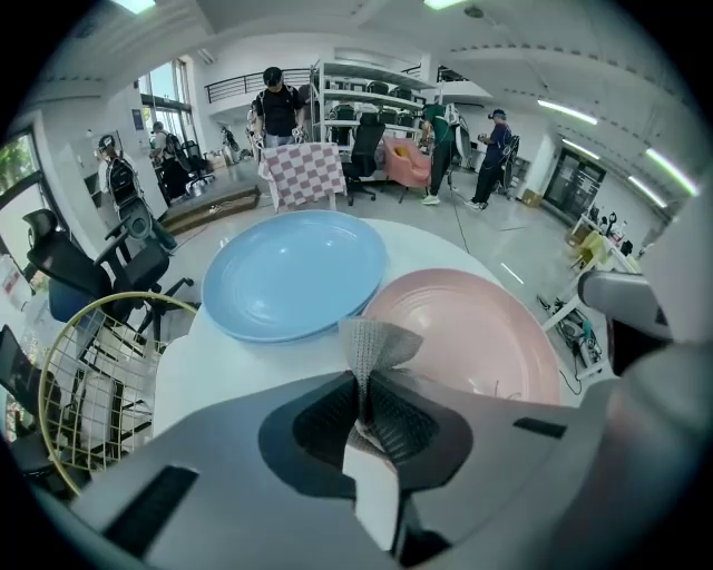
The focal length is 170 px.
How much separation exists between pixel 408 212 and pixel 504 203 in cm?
284.8

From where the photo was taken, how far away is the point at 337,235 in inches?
10.52

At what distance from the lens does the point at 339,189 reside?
137.5 centimetres

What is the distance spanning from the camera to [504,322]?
179 mm

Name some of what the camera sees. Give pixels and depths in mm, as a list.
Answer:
- grey cloth [377, 343]: 88 mm

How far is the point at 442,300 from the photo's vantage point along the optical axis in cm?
20.4

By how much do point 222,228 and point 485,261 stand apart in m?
2.860

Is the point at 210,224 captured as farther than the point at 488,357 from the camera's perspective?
Yes

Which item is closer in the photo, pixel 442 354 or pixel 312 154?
pixel 442 354

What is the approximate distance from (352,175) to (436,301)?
83.59 inches

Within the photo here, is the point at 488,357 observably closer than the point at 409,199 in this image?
Yes

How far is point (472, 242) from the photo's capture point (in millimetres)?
1568

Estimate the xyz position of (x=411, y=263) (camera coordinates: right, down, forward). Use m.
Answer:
(0.089, -0.040, 0.270)

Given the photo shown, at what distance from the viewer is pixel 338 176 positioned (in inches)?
50.88

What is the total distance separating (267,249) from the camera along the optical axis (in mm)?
250

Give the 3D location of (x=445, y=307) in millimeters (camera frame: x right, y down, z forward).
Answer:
(112, 27, 202)

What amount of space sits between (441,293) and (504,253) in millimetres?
1999

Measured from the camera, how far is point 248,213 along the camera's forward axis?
184.4 cm
